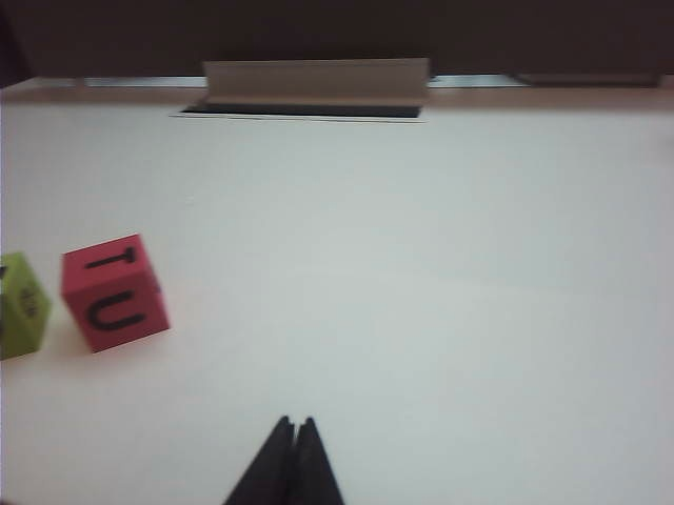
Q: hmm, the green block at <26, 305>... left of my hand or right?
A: left
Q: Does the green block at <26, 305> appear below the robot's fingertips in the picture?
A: no
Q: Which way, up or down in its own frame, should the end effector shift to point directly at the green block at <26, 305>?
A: down
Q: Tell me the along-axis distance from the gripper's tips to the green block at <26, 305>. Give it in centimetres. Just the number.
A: 18.4
